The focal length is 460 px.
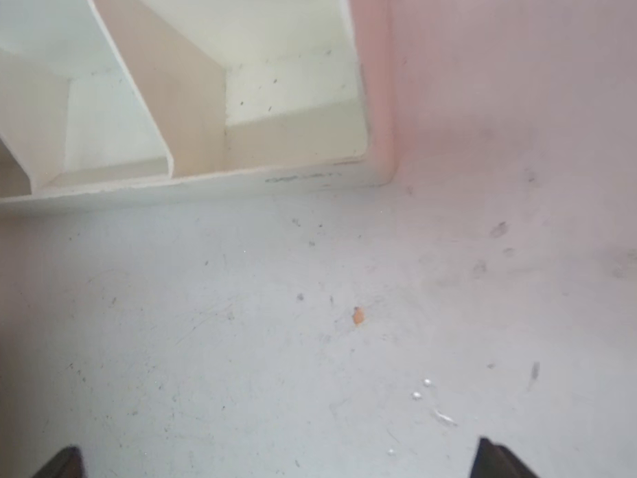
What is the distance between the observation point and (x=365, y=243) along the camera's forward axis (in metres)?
0.201

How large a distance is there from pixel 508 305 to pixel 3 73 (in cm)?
23.4

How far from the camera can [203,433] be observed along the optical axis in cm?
22.0

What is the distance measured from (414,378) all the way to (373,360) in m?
0.018

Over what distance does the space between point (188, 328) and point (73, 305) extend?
7.8 cm

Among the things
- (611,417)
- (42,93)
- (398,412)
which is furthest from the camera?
(42,93)

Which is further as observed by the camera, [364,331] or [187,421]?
[187,421]

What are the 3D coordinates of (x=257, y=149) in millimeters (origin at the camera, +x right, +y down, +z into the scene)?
(-30, -40, 218)

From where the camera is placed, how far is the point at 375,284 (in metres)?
0.199

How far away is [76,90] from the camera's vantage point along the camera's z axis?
0.744ft

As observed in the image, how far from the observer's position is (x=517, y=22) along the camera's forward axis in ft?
0.616

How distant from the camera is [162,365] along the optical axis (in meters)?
0.230

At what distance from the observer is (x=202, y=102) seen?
0.203 meters

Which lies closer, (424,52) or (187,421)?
(424,52)

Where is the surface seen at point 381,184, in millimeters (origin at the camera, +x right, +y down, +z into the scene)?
(27, -22, 200)

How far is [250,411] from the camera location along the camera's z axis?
0.213m

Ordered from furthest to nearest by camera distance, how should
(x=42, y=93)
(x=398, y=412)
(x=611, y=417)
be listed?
(x=42, y=93), (x=398, y=412), (x=611, y=417)

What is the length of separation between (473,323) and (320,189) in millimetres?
81

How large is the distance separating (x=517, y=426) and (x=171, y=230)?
0.567 ft

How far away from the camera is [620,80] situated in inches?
6.92

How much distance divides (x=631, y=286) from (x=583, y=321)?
0.064ft

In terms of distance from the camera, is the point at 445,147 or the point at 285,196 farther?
the point at 285,196

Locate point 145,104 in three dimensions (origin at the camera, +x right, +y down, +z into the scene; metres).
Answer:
(-0.066, -0.048, 0.168)
